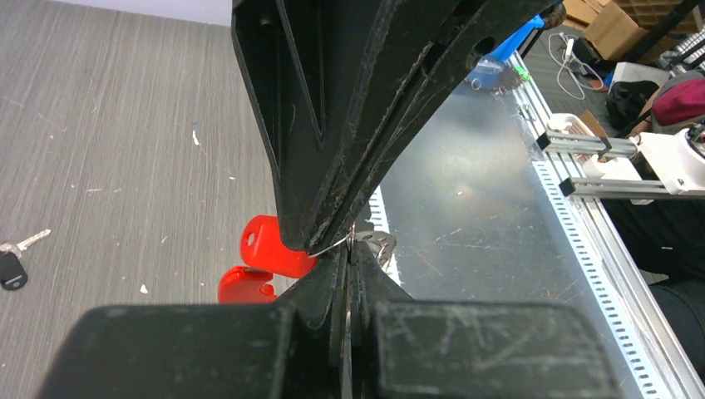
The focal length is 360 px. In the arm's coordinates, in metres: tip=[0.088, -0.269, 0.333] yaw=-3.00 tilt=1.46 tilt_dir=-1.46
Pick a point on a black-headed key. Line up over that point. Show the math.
Black-headed key: pixel (16, 269)
Going straight down, the gripper lands at: (346, 244)
Error right in the picture ≈ -0.301 m
Error up in the picture ≈ 0.085 m, ignoring height (the point only appears below the landing spot because of the viewpoint)
Picture right, in the arm's axes = (cos(yaw), sin(yaw)) = (cos(-3.00), sin(-3.00)) = (-0.990, -0.141)
Picture up, in the arm's axes = (-sin(yaw), cos(yaw)) = (0.141, -0.990)
Move = error right * picture right + error up * picture up = -0.301 * (-0.990, -0.141) + 0.085 * (0.141, -0.990) = (0.310, -0.042) m
Goal = tip + move = (0.088, -0.269) + (0.310, -0.042) = (0.398, -0.311) m
Distance to move = sqrt(0.310^2 + (-0.042)^2) = 0.313 m
Lined up before moving (within 0.02 m)? 0.313 >= 0.02, so no
